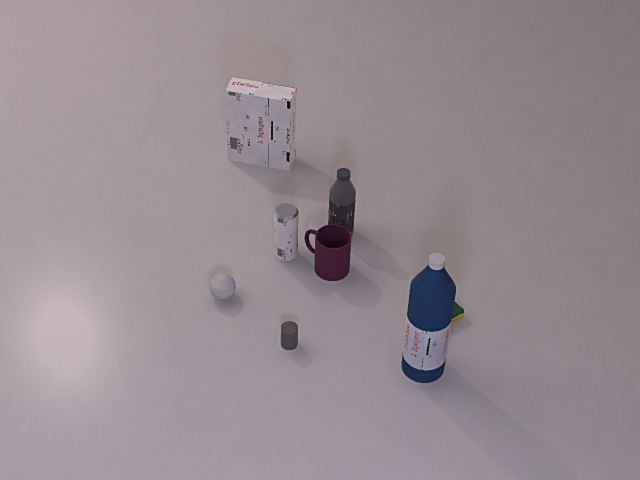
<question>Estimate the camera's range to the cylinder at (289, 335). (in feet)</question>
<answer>That's 8 feet.</answer>
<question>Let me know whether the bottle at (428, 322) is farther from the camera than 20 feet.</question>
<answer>No</answer>
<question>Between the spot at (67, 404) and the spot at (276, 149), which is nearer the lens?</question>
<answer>I'd say the spot at (67, 404).</answer>
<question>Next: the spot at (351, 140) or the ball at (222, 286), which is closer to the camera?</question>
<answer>The ball at (222, 286) is nearer the lens.</answer>
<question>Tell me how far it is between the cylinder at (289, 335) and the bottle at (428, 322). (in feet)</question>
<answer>Best guess: 1 foot.</answer>
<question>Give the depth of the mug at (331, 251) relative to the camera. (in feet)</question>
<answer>Roughly 8 feet from the viewpoint.</answer>
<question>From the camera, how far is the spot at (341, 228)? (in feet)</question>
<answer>Estimated at 8 feet.</answer>
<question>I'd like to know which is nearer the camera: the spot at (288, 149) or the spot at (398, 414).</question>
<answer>Closer: the spot at (398, 414)</answer>
